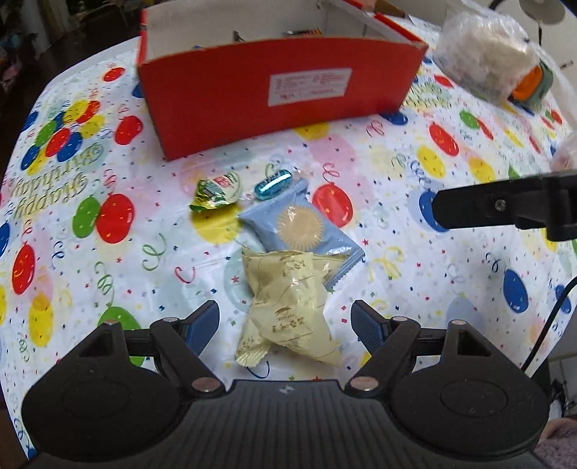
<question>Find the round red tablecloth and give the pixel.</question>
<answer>No round red tablecloth in view.</answer>
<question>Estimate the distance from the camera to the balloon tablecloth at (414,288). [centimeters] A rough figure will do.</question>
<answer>20</answer>
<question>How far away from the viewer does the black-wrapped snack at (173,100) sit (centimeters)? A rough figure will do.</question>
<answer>No black-wrapped snack in view.</answer>
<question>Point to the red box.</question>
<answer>(273,97)</answer>
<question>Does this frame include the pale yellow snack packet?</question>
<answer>Yes.</answer>
